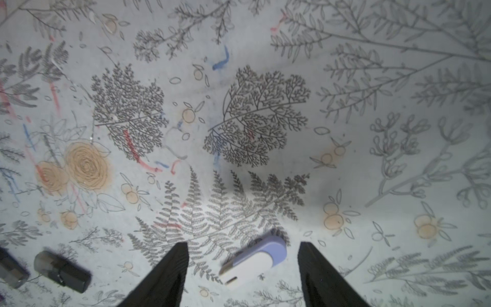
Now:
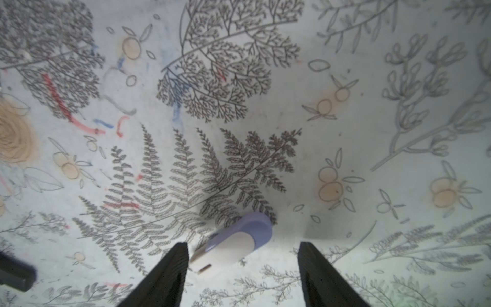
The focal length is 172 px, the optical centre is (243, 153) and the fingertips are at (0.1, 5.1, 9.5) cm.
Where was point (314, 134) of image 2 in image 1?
[319, 177]
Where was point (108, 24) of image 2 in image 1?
[173, 100]
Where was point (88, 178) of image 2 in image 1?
[145, 203]
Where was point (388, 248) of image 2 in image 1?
[384, 270]
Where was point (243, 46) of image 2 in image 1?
[267, 116]
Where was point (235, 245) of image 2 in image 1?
[256, 262]
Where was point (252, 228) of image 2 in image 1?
[270, 249]
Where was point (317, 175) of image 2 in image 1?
[323, 208]
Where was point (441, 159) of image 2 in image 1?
[420, 200]
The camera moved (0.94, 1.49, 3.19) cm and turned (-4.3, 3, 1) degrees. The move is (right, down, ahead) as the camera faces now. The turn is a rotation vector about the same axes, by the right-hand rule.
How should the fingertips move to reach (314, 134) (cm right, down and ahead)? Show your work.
In image 1: (319, 177)
Lens distortion: small
Corrected for the turn = (319, 177) rotated by (4.3, -3, -1) degrees = (308, 162)
Parallax in y = 162 − 134 = 28 px
Pixels from centre = 162 − 153 = 9 px
Depth = (focal length × move down − pixels from centre × move ahead) ÷ parallax = (172 × 1.49 − 9 × 3.19) ÷ 28 = (256.28 − 28.71) ÷ 28 = 227.57 ÷ 28 = 8.1 cm
Right of the camera = (x − centre x) × depth ÷ focal length = (314 − 243) × 8.1 ÷ 172 = 3.3 cm
Down from the camera = (y − centre y) × depth ÷ focal length = (134 − 153) × 8.1 ÷ 172 = -0.9 cm
From the fingertips = (right, down, depth) − fingertips = (3.3, -0.9, 8.1) − (0.1, 5.1, 9.5) = (3.2, -6.0, -1.4) cm
Between the fingers? no
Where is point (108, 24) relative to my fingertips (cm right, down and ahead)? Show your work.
In image 1: (173, 100)
Lens distortion: small
Corrected for the turn = (173, 100) rotated by (4.3, -3, -1) degrees = (159, 85)
Parallax in y = 85 − 24 = 61 px
Pixels from centre = 85 − 153 = -68 px
Depth = (focal length × move down − pixels from centre × move ahead) ÷ parallax = (172 × 1.49 − (-68) × 3.19) ÷ 61 = (256.28 − (-216.92)) ÷ 61 = 473.2 ÷ 61 = 7.8 cm
Right of the camera ≈ -6.1 cm
Down from the camera ≈ -5.4 cm
From the fingertips = (right, down, depth) − fingertips = (-6.1, -5.4, 7.8) − (0.1, 5.1, 9.5) = (-6.2, -10.5, -1.7) cm
Between the fingers? no
